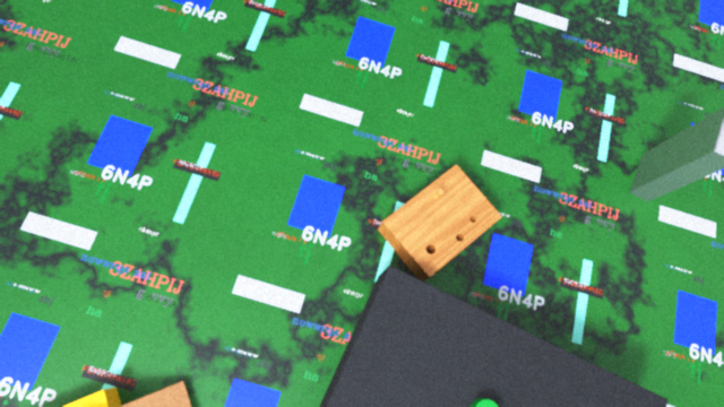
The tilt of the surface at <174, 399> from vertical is 60 degrees.
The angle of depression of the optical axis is 72 degrees.
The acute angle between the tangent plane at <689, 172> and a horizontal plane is 90 degrees.
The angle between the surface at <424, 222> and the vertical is 90 degrees.
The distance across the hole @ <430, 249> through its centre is 0.7 cm.
